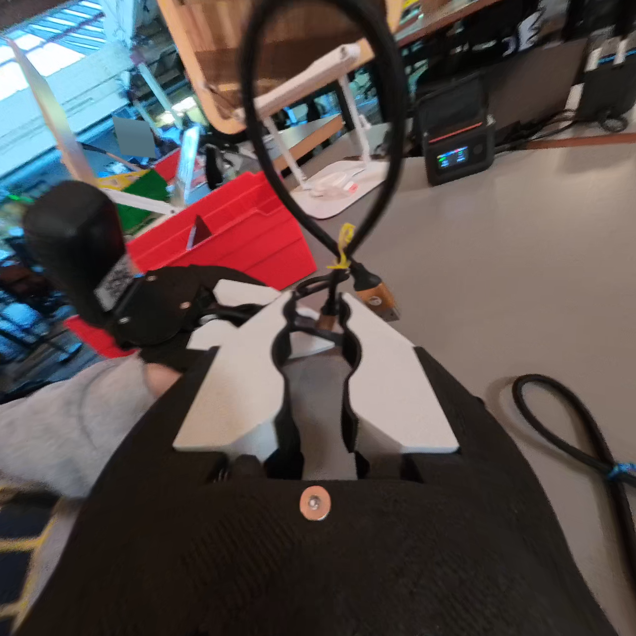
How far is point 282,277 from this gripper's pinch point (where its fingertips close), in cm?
18.7

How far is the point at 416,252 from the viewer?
28.3cm

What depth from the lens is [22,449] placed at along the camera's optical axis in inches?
9.41

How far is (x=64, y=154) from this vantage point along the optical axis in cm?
46.7

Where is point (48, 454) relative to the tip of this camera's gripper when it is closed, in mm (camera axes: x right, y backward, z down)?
(-238, -83, 135)

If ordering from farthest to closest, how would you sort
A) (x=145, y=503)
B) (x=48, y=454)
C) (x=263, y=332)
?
(x=48, y=454) > (x=263, y=332) > (x=145, y=503)

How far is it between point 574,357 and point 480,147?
0.274 m

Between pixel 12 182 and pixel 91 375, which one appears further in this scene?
pixel 12 182

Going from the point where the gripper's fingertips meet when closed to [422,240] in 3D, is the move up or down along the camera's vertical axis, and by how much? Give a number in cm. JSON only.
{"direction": "up", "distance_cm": 7.1}

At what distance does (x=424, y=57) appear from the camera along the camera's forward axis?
1571 millimetres

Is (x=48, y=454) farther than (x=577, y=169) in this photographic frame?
No

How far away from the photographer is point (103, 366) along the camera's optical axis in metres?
0.259

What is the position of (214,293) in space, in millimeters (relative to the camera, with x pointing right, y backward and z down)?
(-83, -213, -19)

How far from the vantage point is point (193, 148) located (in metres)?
0.602

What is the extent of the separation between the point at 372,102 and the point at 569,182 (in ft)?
13.529

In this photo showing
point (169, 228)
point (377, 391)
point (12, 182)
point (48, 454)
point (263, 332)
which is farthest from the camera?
point (12, 182)

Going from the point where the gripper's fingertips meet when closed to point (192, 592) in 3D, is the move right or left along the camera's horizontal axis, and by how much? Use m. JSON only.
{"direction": "left", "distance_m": 0.019}

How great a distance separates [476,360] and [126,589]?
0.197 m

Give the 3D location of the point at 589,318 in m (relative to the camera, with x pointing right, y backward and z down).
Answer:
(0.173, -0.170, 0.000)

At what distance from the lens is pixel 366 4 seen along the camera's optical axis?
0.224 ft

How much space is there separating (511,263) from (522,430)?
0.140 m

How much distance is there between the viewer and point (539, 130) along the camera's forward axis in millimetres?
338

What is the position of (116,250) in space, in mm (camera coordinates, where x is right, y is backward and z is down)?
(-129, -170, -43)

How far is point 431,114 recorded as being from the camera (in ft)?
1.128

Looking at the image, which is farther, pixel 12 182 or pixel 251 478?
pixel 12 182

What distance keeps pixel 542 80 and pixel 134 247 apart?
2.089 feet

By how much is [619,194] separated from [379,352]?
0.290m
